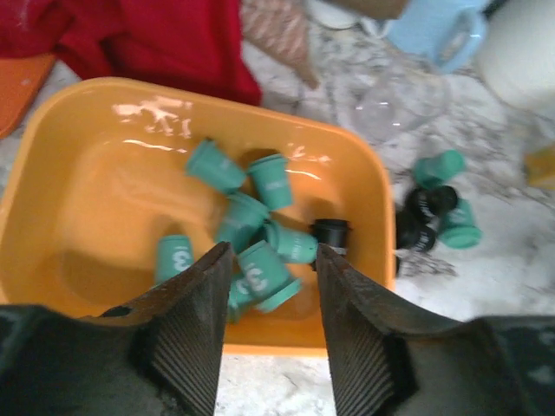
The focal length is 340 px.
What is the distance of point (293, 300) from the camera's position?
276 mm

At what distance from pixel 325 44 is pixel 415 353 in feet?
1.218

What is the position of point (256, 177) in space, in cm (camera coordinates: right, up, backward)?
(-1.7, 2.5, -27.1)

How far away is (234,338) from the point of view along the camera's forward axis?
0.697ft

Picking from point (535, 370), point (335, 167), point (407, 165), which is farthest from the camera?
point (407, 165)

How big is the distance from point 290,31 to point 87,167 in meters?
0.219

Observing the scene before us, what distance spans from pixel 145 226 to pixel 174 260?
0.155ft

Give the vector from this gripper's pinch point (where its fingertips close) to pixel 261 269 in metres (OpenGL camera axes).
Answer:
(-0.004, -0.022, -0.074)

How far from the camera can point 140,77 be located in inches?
11.17

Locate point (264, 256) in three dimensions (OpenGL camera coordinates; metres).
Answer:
(-0.009, -0.032, -0.227)

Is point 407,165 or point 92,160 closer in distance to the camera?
point 92,160

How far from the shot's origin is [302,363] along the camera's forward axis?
270 mm

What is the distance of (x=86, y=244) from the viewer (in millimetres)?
245

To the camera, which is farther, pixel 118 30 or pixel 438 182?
pixel 438 182

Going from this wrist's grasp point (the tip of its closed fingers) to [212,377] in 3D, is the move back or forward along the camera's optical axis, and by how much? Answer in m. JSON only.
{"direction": "back", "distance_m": 0.041}

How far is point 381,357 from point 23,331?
55mm

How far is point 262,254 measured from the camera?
8.96 inches

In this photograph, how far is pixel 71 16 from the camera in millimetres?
209

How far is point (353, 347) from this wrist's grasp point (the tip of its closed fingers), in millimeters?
72

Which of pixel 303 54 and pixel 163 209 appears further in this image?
pixel 303 54

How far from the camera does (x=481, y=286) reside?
339 millimetres

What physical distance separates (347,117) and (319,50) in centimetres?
8.0

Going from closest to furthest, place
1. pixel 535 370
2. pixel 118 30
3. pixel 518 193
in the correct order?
pixel 535 370
pixel 118 30
pixel 518 193

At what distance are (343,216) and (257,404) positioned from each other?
0.165 m

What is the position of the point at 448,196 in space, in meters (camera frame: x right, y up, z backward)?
(0.153, 0.012, -0.301)

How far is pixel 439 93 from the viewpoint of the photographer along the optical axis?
356 mm

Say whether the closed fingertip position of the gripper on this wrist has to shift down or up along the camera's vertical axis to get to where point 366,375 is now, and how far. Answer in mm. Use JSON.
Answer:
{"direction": "down", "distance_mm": 18}
